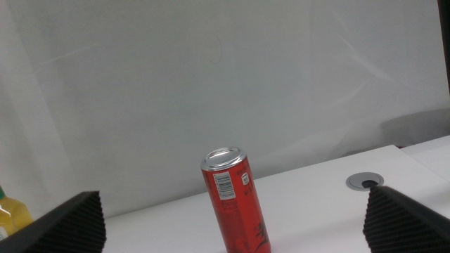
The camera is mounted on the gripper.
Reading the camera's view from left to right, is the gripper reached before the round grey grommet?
yes

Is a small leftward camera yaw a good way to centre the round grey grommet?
no

